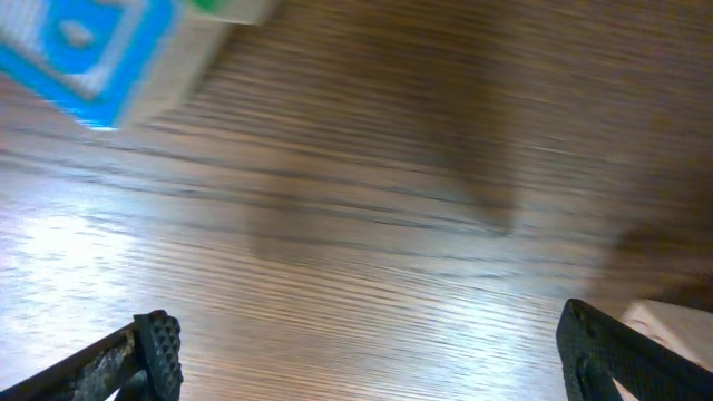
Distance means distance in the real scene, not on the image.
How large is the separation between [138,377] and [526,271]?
0.358 feet

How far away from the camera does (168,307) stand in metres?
0.123

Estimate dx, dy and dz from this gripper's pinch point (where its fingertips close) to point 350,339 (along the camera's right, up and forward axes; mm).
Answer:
(-2, -15, 33)

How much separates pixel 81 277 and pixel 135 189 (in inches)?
1.59

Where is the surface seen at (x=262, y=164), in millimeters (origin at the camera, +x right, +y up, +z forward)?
(-27, 10, 102)

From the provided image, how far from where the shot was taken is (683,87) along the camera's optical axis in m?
0.093

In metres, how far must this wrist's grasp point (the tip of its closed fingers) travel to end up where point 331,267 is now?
0.025

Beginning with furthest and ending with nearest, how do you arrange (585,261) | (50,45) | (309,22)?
1. (585,261)
2. (309,22)
3. (50,45)

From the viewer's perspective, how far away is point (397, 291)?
11.9 centimetres

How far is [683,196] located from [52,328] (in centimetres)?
21.0

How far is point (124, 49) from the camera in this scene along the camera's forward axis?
6.2 cm

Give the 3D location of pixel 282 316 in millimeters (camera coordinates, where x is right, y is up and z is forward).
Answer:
(-26, -40, 124)

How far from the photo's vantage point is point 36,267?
0.382 ft

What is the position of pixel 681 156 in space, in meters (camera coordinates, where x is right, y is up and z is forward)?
(0.090, 0.013, 0.100)

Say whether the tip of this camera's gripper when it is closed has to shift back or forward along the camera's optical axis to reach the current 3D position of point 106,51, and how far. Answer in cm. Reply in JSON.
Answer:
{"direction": "back", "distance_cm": 3.3}

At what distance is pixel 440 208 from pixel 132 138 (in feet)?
0.293

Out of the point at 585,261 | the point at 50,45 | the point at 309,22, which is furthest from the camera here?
the point at 585,261

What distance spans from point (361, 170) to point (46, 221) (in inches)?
3.84

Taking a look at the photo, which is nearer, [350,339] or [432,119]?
[432,119]

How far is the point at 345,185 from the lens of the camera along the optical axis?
104mm

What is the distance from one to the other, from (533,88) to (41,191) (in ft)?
0.464

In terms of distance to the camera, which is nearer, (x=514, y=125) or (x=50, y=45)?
(x=50, y=45)

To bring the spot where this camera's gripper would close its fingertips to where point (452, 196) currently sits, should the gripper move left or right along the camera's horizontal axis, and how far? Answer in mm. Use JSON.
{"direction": "right", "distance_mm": 29}

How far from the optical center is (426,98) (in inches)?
3.71

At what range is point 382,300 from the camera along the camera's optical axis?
0.397 ft

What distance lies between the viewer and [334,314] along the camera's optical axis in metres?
0.123
